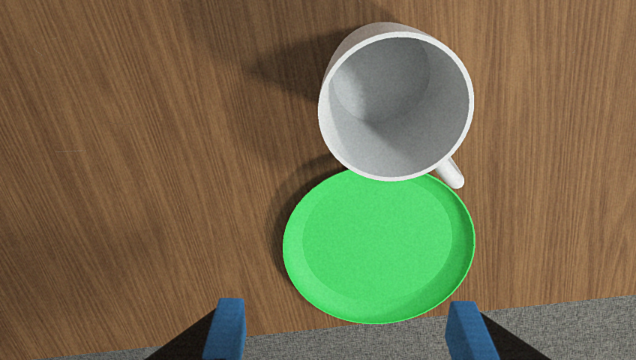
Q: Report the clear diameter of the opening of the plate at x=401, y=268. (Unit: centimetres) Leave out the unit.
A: 15.6
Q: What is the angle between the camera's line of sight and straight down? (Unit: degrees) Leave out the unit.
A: 27
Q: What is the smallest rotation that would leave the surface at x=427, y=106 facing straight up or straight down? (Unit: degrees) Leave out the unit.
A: 83
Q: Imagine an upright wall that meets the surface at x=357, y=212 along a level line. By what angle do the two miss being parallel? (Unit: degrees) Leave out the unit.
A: 90
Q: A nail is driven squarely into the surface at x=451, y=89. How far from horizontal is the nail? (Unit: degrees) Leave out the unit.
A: 4
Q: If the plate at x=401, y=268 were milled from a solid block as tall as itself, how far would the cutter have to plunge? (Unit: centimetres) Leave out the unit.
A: 1.3
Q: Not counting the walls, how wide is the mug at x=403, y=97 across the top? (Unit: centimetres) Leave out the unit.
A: 8.2
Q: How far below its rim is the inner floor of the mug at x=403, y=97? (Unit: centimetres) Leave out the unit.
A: 8.0
